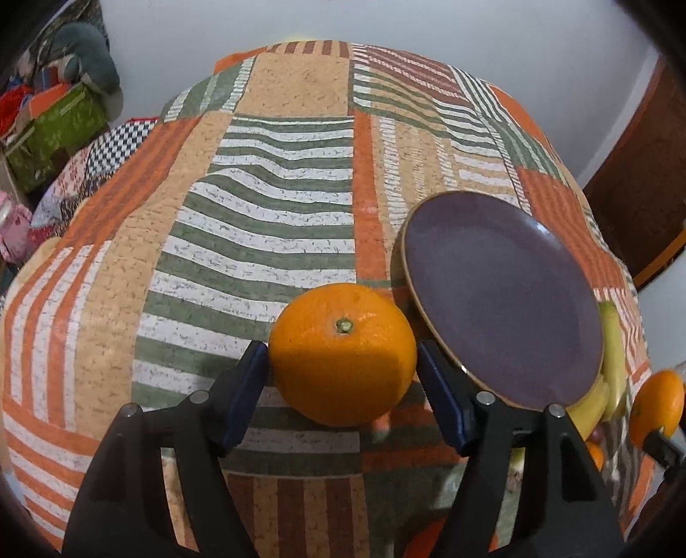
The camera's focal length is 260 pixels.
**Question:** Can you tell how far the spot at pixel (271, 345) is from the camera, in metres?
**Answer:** About 0.105 m

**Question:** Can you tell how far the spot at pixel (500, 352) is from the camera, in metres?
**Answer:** About 0.133 m

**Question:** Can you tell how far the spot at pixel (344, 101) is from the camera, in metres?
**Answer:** About 0.244 m

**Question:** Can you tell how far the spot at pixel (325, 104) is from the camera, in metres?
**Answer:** About 0.241 m

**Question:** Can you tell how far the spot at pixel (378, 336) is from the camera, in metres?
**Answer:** About 0.098 m

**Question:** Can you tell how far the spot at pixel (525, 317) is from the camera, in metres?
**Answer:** About 0.156 m

